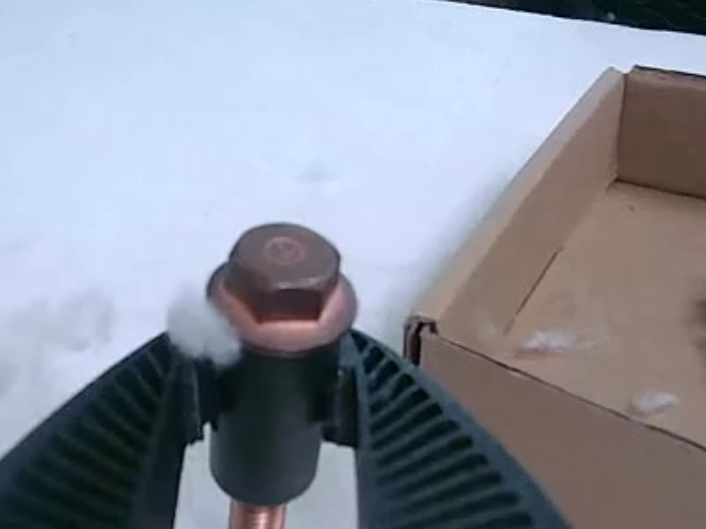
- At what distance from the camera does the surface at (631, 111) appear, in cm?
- about 26.7 cm
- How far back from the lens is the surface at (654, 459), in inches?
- about 6.0 in
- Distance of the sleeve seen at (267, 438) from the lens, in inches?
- about 4.8 in
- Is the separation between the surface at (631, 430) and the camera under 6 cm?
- no
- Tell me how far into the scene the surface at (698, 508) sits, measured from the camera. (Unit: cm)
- about 15.3 cm
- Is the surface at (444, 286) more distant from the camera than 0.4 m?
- no
